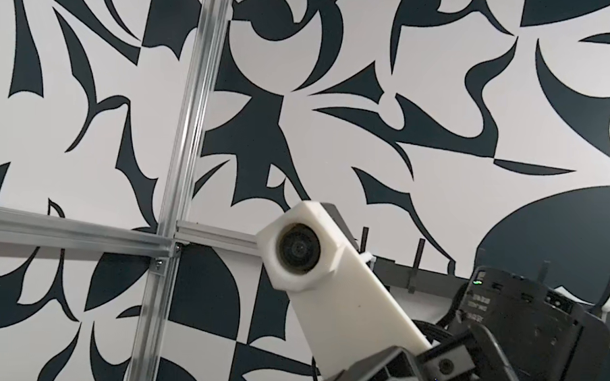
**Question:** Range to pixel x=142, y=370? Give it in metres.
**Answer:** roughly 0.712 meters

**Question:** What's the spatial distance between pixel x=142, y=370 and pixel x=445, y=189? Give it in metres.
**Answer:** roughly 0.556 meters

**Question:** Find out if pixel x=84, y=222 is farther than 0.3 meters from the camera
(yes/no)
**Answer:** yes

**Question:** Pixel x=319, y=119 — depth? Give it in metres.
**Answer:** roughly 0.758 meters

**Question:** Compare pixel x=438, y=282 with pixel x=200, y=126: which one is closer to the camera?
**Answer:** pixel x=438, y=282

**Question:** Pixel x=445, y=189 — depth? Give it in metres.
**Answer:** roughly 0.702 meters

**Question:** Report the point-to-point distance between pixel x=148, y=172 and pixel x=200, y=126. Give it in metres.
**Answer:** roughly 0.134 meters

**Question:** Could you estimate how far pixel x=148, y=172 is from the camera? Give it in metres.
**Answer:** roughly 0.694 meters

